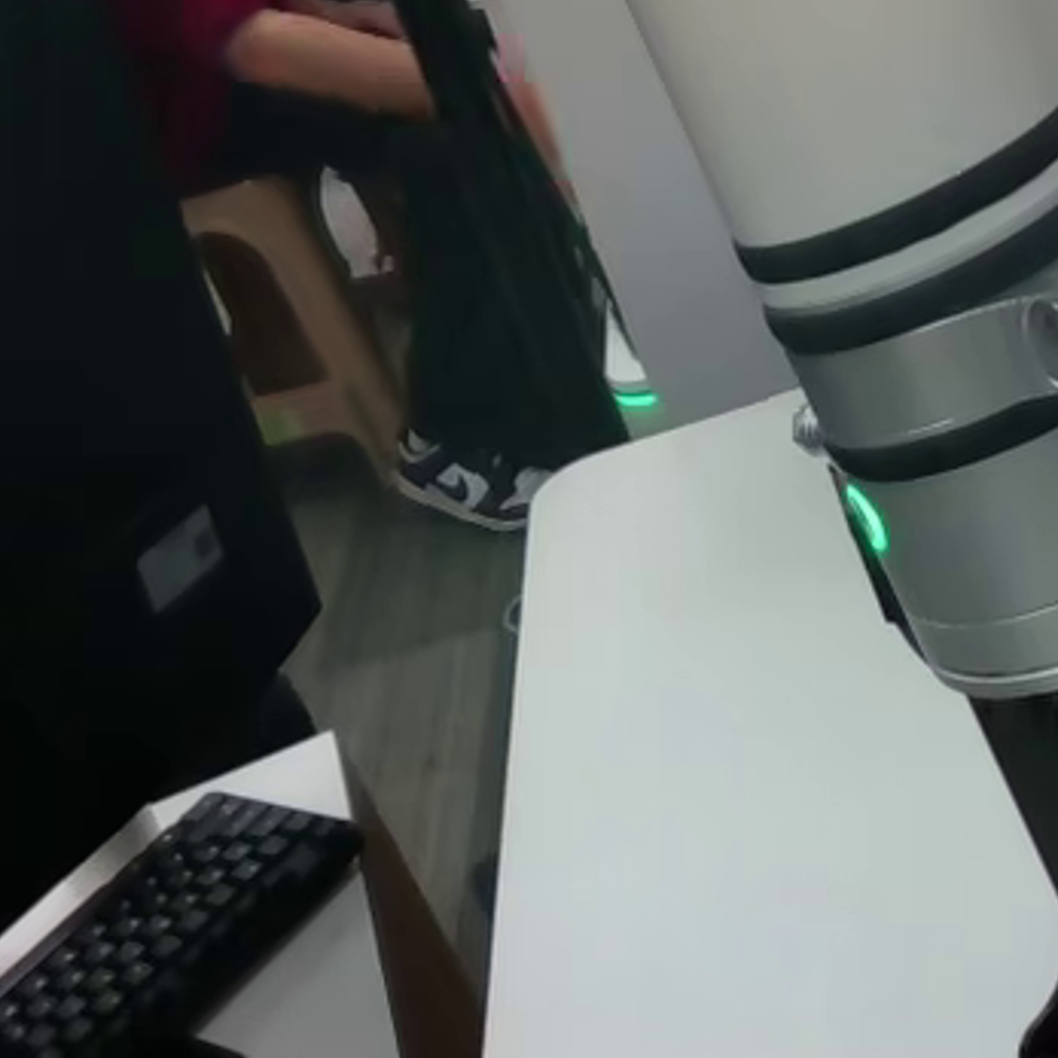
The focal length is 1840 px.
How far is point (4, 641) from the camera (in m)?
0.763
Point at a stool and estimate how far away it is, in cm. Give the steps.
Position in the image: (318, 379)
Edges: (239, 183), (340, 435)
Span in pixels = √((340 - 239)² + (435 - 183)²) = 271 px
Physical span ≈ 34.0 cm
Distance from the camera = focal length × physical span / span in pixels = 1840 × 34.0 / 271 = 230.8 cm
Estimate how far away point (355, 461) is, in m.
2.555
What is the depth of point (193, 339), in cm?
80.7
